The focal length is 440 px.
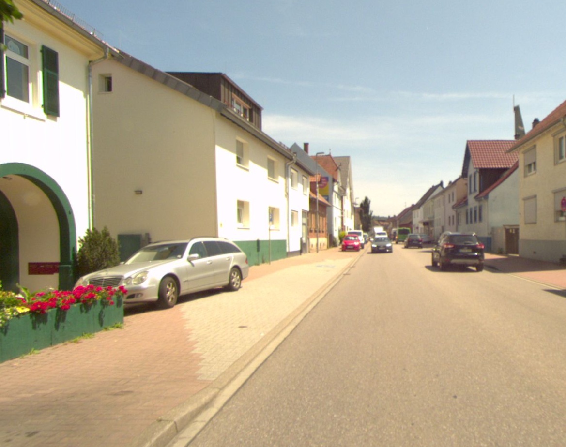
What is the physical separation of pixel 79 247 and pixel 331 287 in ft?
24.9

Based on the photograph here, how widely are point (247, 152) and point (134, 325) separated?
14.4 metres

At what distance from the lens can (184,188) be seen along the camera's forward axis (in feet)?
61.2

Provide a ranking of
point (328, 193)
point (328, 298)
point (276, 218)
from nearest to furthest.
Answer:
point (328, 298)
point (276, 218)
point (328, 193)

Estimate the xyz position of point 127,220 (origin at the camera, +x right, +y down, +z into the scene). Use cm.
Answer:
(-584, -8, 1947)

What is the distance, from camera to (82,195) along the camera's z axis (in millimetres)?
15337

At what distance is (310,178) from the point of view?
35700 millimetres

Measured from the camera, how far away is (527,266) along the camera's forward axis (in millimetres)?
18185

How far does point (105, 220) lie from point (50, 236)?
16.2 ft

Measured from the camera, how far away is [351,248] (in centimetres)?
3894

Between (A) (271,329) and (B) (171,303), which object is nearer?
(A) (271,329)

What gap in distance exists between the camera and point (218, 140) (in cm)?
1849

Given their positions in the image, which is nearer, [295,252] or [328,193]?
[295,252]

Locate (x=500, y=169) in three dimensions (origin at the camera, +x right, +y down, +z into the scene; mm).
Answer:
(18375, -4618, 34127)

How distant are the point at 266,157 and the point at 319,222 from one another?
1304 cm

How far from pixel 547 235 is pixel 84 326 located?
808 inches

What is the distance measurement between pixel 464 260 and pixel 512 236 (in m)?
13.0

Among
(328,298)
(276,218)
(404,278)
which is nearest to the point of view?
(328,298)

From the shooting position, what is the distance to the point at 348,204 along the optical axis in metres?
68.8

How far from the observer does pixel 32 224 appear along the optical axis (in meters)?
14.9

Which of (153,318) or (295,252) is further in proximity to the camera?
(295,252)

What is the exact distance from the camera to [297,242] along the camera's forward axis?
3055cm

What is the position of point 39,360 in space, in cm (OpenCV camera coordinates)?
(-291, 173, 630)
